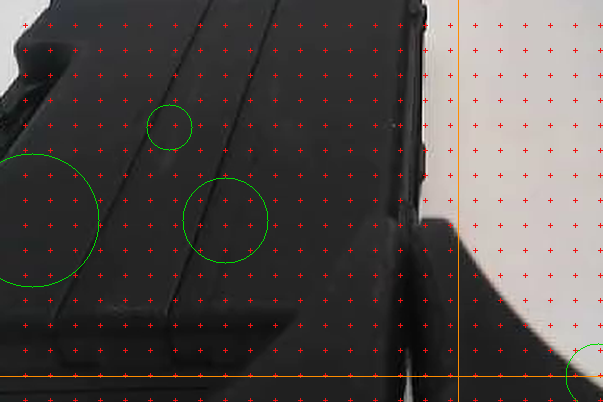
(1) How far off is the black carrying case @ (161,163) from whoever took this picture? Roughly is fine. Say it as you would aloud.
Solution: Thirty-five centimetres
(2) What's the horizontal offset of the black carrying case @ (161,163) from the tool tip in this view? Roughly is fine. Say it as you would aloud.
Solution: Left: ten centimetres
